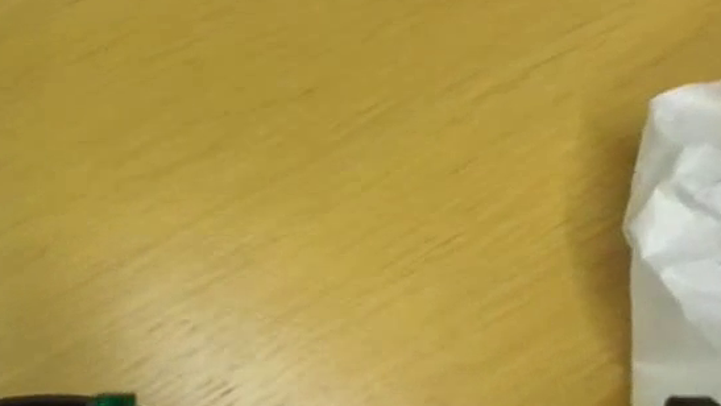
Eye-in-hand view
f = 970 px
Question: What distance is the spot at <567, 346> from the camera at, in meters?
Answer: The camera is 0.357 m from the spot at <567, 346>.

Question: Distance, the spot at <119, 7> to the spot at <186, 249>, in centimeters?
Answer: 10.0 cm or so.

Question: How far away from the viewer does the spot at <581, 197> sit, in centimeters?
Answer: Estimated at 37.9 cm.

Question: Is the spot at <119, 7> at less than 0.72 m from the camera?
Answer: yes

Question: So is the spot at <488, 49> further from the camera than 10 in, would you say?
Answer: yes

